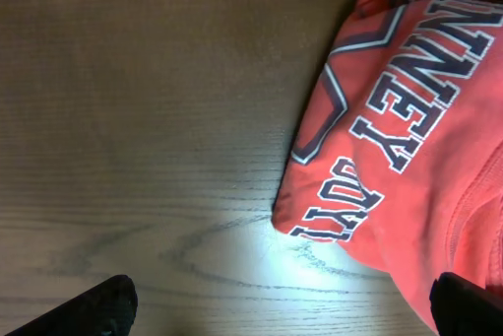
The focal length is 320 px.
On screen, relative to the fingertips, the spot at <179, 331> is lower.
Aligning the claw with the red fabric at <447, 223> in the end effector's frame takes 97 mm right and 35 mm down.
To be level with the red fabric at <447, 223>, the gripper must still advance 87 mm.
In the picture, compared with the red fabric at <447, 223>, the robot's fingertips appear lower.
